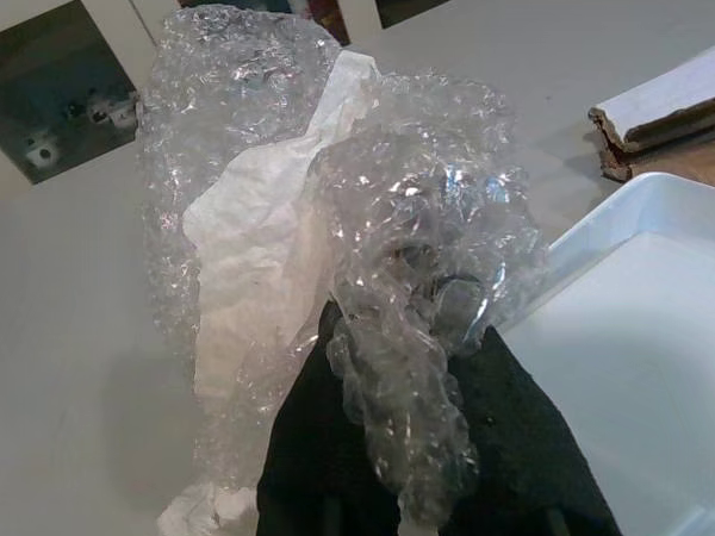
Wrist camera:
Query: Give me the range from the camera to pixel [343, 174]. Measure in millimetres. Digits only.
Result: 81
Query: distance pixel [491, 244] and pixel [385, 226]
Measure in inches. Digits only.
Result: 0.7
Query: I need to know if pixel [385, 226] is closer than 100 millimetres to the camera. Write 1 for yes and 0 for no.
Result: 1
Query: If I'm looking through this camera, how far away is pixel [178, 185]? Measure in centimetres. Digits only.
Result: 13.8
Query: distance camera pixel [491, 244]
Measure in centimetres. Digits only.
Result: 7.8
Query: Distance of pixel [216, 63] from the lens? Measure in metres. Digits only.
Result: 0.140
